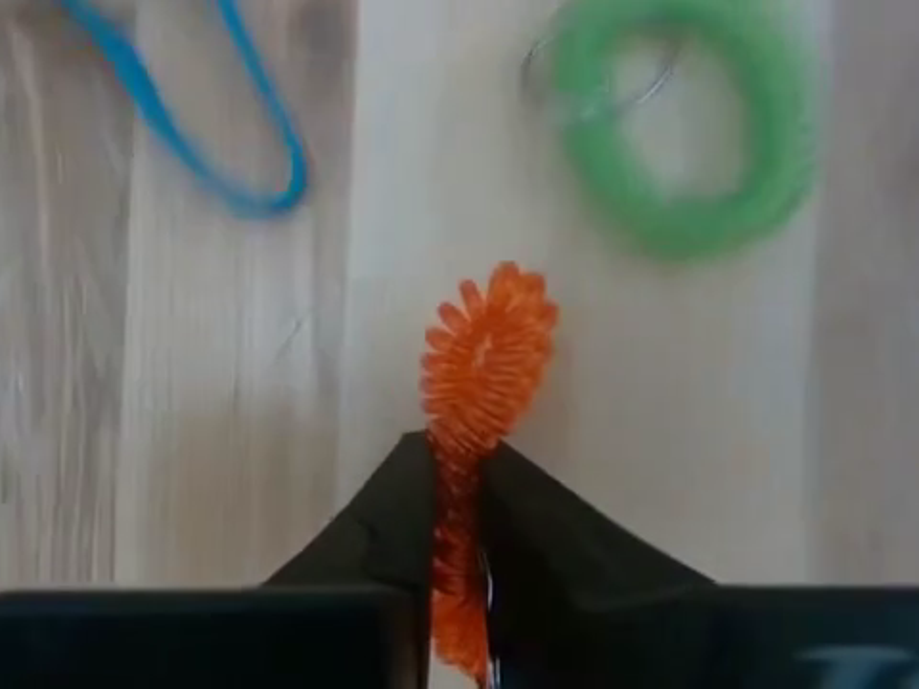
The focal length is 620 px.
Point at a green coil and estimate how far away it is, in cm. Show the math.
Location: (682, 226)
Endpoints: (563, 130), (812, 130)
Size in the image = 812 - 563 = 249 px
Physical size ≈ 4.5 cm
Depth = focal length * physical size / size in the image = 620 * 4.5 / 249 = 11.2 cm
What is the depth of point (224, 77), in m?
0.12
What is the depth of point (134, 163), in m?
0.12
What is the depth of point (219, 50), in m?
0.12
